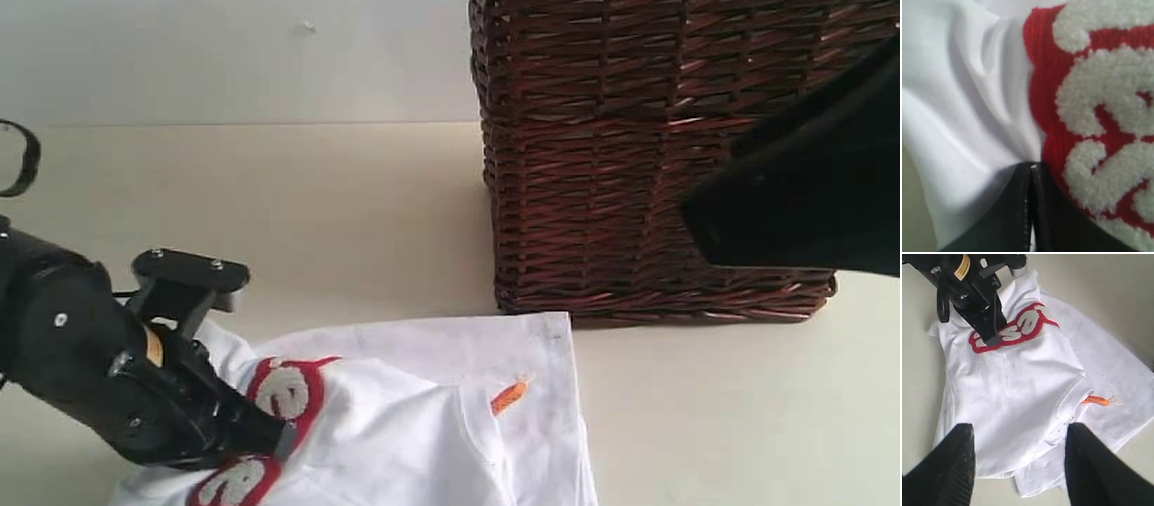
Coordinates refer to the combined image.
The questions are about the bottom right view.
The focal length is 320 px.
Work out how far the gripper fingertips are from the T-shirt near [1020, 383]. A rough figure will do.
About 35 cm.
